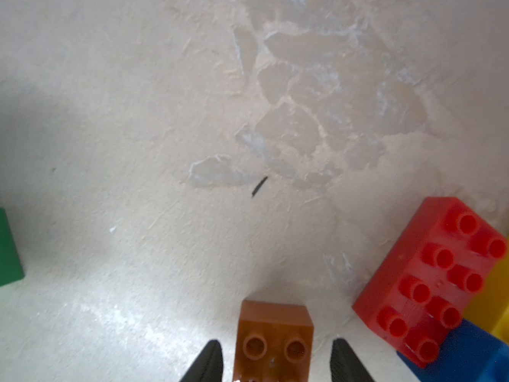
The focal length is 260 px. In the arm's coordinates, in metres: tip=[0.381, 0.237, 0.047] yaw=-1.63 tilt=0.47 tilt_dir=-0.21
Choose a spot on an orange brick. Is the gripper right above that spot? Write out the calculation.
Orange brick: pixel (271, 352)
Going straight down, the gripper lands at: (276, 347)
Offset right in the image ≈ -0.002 m
Offset up in the image ≈ -0.002 m
Image right, in the arm's axes = (cos(yaw), sin(yaw)) = (cos(-1.63), sin(-1.63)) = (-0.059, -0.998)
Image up, in the arm's axes = (-sin(yaw), cos(yaw)) = (0.998, -0.059)
Move = offset right × image right + offset up × image up = -0.002 × (-0.059, -0.998) + (-0.002) × (0.998, -0.059) = (-0.002, 0.002) m
New position = tip + move = (0.381, 0.237) + (-0.002, 0.002) = (0.379, 0.239) m
Distance to move = √((-0.002)² + 0.002²) = 0.003 m
Lined up (within 0.02 m)? 0.003 < 0.02, so yes
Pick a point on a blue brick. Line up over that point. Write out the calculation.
Blue brick: pixel (489, 377)
Going straight down, the gripper lands at: (276, 347)
Offset right in the image ≈ 0.075 m
Offset up in the image ≈ -0.006 m
Image right, in the arm's axes = (cos(yaw), sin(yaw)) = (cos(-1.63), sin(-1.63)) = (-0.059, -0.998)
Image up, in the arm's axes = (-sin(yaw), cos(yaw)) = (0.998, -0.059)
Move = offset right × image right + offset up × image up = 0.075 × (-0.059, -0.998) + (-0.006) × (0.998, -0.059) = (-0.010, -0.074) m
New position = tip + move = (0.381, 0.237) + (-0.010, -0.074) = (0.371, 0.163) m
Distance to move = √((-0.010)² + (-0.074)²) = 0.075 m
Lined up to begin with (within 0.02 m)? 0.075 ≥ 0.02, so no
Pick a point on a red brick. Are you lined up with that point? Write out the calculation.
Red brick: pixel (430, 278)
Going straight down, the gripper lands at: (276, 347)
Offset right in the image ≈ 0.067 m
Offset up in the image ≈ 0.023 m
Image right, in the arm's axes = (cos(yaw), sin(yaw)) = (cos(-1.63), sin(-1.63)) = (-0.059, -0.998)
Image up, in the arm's axes = (-sin(yaw), cos(yaw)) = (0.998, -0.059)
Move = offset right × image right + offset up × image up = 0.067 × (-0.059, -0.998) + 0.023 × (0.998, -0.059) = (0.019, -0.068) m
New position = tip + move = (0.381, 0.237) + (0.019, -0.068) = (0.400, 0.169) m
Distance to move = √(0.019² + (-0.068)²) = 0.071 m
Lined up (within 0.02 m)? 0.071 ≥ 0.02, so no
